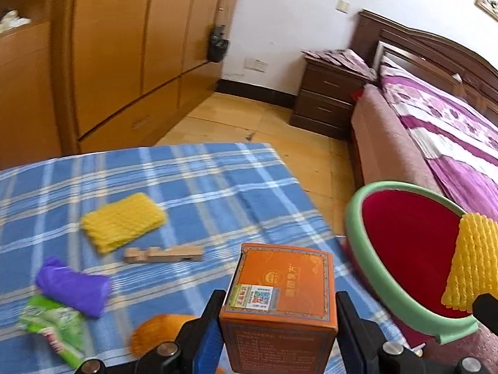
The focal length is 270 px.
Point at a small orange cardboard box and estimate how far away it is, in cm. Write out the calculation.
Location: (278, 313)
Edge pixels: (223, 307), (336, 317)
Size in pixels = sqrt((336 - 223)^2 + (317 - 307)^2) = 113 px
Real size: about 4.2 cm
Distance = focal length * real size / size in pixels = 270 * 4.2 / 113 = 10.0 cm
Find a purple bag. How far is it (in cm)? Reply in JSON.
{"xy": [79, 291], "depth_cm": 17.0}
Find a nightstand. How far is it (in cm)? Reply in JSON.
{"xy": [325, 103], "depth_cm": 170.0}
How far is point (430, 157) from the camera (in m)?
0.874
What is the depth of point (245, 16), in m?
1.579
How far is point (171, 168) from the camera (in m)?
0.335
